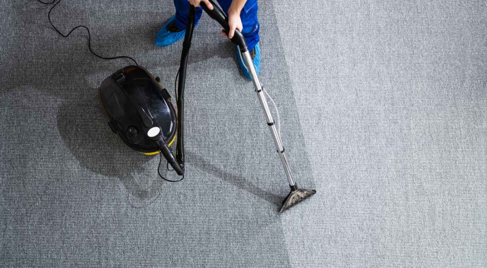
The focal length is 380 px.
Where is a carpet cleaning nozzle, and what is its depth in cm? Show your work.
Position in the image: (295, 197)
Edge pixels: (279, 210), (314, 190)
Size in pixels = sqrt((314 - 279)**2 + (210 - 190)**2) = 40 px
Physical size ~ 24.6 cm
Depth = focal length * physical size / size in pixels = 380 * 24.6 / 40 = 233.7 cm
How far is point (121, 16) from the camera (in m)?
2.539
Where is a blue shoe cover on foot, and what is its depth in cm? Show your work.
Position in the image: (168, 35)
Edge pixels: (156, 44), (185, 29)
Size in pixels = sqrt((185 - 156)**2 + (44 - 29)**2) = 33 px
Physical size ~ 21.0 cm
Depth = focal length * physical size / size in pixels = 380 * 21.0 / 33 = 241.8 cm
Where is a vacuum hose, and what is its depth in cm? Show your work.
Position in the image: (182, 88)
Edge pixels: (177, 173), (189, 5)
Size in pixels = sqrt((189 - 177)**2 + (173 - 5)**2) = 168 px
Physical size ~ 96.5 cm
Depth = focal length * physical size / size in pixels = 380 * 96.5 / 168 = 218.3 cm
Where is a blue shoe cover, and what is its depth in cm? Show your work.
Position in the image: (255, 61)
Edge pixels: (246, 77), (257, 42)
Size in pixels = sqrt((257 - 246)**2 + (77 - 42)**2) = 37 px
Physical size ~ 23.4 cm
Depth = focal length * physical size / size in pixels = 380 * 23.4 / 37 = 240.3 cm
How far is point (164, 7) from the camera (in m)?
2.551
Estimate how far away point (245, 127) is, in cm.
243.9
